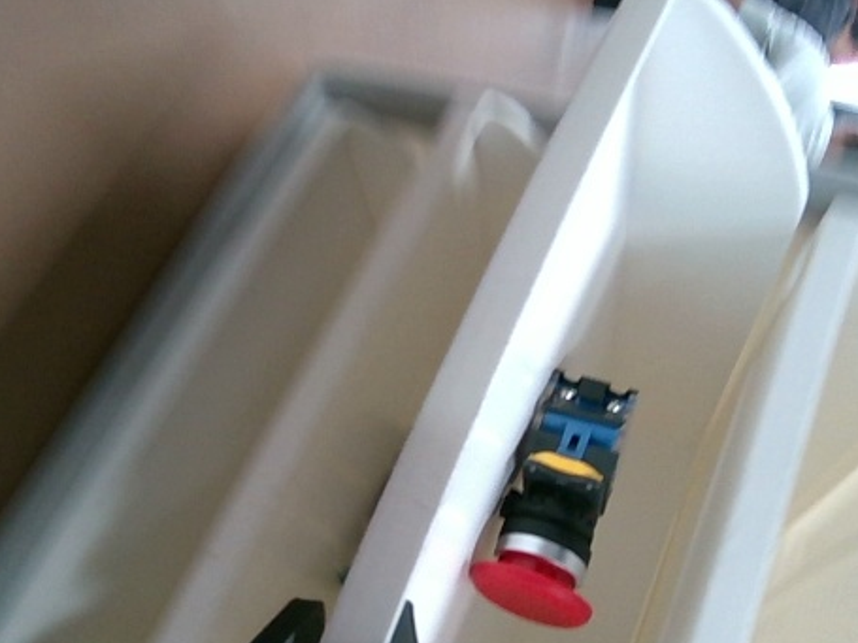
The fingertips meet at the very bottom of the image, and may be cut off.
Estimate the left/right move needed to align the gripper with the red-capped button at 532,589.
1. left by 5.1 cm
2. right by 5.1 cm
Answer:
2
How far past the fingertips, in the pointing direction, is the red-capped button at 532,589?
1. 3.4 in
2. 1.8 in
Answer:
2
